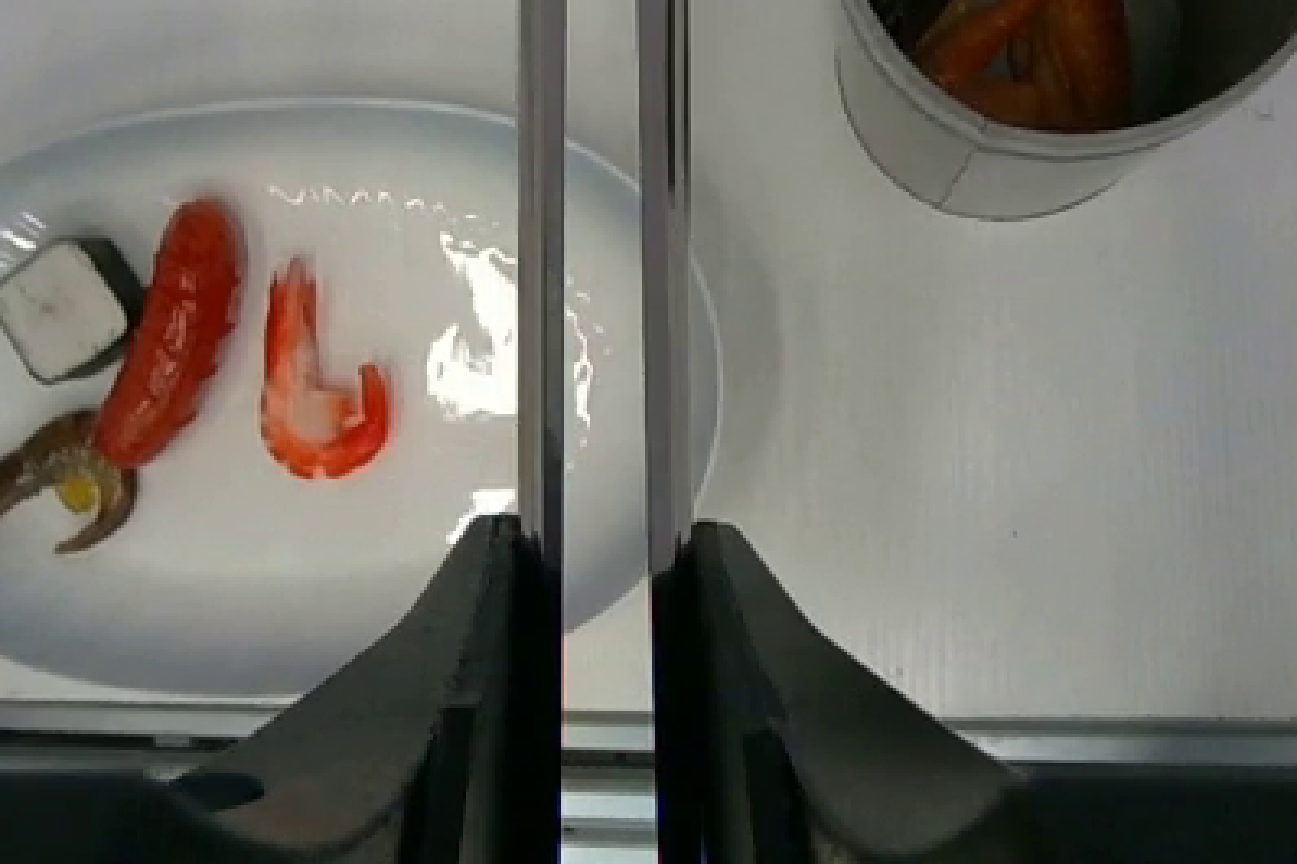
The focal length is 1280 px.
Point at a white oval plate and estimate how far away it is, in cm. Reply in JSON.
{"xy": [246, 578], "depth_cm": 44.5}
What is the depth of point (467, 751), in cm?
8.8
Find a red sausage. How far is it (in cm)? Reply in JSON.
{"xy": [197, 285], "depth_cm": 42.1}
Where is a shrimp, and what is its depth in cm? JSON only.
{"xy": [327, 432], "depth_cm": 43.1}
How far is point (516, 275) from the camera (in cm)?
42.3
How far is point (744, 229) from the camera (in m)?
0.417
